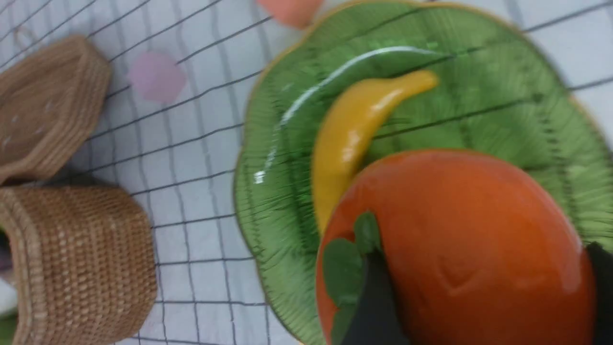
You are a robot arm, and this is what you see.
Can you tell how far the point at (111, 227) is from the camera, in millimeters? About 436 mm
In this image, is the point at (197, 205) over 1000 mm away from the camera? Nope
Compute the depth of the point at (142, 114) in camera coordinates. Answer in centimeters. About 47.7 cm
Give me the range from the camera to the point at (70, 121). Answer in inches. About 16.0 in
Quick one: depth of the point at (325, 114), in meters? About 0.323 m
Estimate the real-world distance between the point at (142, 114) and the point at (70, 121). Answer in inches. About 3.2 in
